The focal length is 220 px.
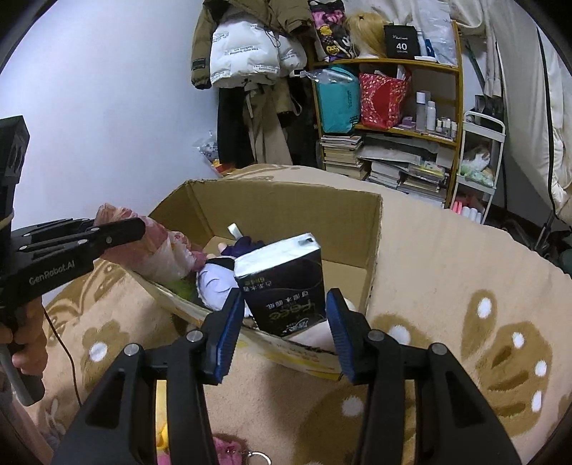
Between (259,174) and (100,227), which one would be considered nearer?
(100,227)

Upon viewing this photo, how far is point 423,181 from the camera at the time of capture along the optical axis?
86.8cm

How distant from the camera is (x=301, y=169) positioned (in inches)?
21.17

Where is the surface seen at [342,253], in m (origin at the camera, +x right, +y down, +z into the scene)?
(0.066, 0.018, 0.251)

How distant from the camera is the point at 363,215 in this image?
203mm

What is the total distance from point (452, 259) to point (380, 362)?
0.279m

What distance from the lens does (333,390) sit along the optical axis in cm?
16.5

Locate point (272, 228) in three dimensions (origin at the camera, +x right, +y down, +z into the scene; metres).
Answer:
(-0.016, -0.011, 0.270)

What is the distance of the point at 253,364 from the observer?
198 millimetres

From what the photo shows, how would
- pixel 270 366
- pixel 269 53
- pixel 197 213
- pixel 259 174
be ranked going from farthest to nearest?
1. pixel 269 53
2. pixel 259 174
3. pixel 197 213
4. pixel 270 366

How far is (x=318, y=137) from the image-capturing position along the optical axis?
105.5 centimetres

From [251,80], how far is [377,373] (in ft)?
3.428

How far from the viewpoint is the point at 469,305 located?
0.187m

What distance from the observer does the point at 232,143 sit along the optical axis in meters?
1.043

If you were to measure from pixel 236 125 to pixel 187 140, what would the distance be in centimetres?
33.1

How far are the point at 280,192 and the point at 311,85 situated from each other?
1014 mm

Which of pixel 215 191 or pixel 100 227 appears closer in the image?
pixel 100 227

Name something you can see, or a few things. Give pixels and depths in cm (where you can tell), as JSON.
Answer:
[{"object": "box", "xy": [372, 228]}, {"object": "key ring", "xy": [228, 450]}, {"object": "black tissue pack", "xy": [286, 282], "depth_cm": 11.5}]
